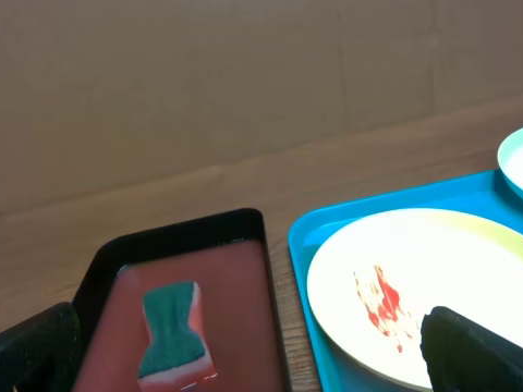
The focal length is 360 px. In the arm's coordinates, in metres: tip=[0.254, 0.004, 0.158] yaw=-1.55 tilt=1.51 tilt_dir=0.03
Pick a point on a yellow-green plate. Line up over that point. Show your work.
Yellow-green plate: pixel (442, 293)
Going straight down, the gripper lands: below the picture
Error right in the picture: about 0.124 m
Error up in the picture: about 0.142 m
Picture right, in the arm's axes = (cos(yaw), sin(yaw)) = (cos(-1.55), sin(-1.55)) = (0.021, -1.000)
Picture up, in the arm's axes = (-sin(yaw), cos(yaw)) = (1.000, 0.021)
Move = error right * picture right + error up * picture up = 0.124 * (0.021, -1.000) + 0.142 * (1.000, 0.021) = (0.145, -0.121) m
Target = tip + move = (0.254, 0.004) + (0.145, -0.121) = (0.399, -0.117) m
Length of the move = sqrt(0.145^2 + (-0.121)^2) = 0.189 m
Lined up to begin with (within 0.02 m)? 0.189 >= 0.02, so no
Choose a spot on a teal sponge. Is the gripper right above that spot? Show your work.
Teal sponge: pixel (169, 326)
Going straight down, the gripper lands: below the picture
Error right in the picture: about -0.099 m
Error up in the picture: about 0.134 m
Picture right, in the arm's axes = (cos(yaw), sin(yaw)) = (cos(-1.55), sin(-1.55)) = (0.021, -1.000)
Picture up, in the arm's axes = (-sin(yaw), cos(yaw)) = (1.000, 0.021)
Move = error right * picture right + error up * picture up = -0.099 * (0.021, -1.000) + 0.134 * (1.000, 0.021) = (0.132, 0.102) m
Target = tip + move = (0.254, 0.004) + (0.132, 0.102) = (0.386, 0.106) m
Length of the move = sqrt(0.132^2 + 0.102^2) = 0.167 m
Lined up (within 0.02 m)? 0.167 >= 0.02, so no
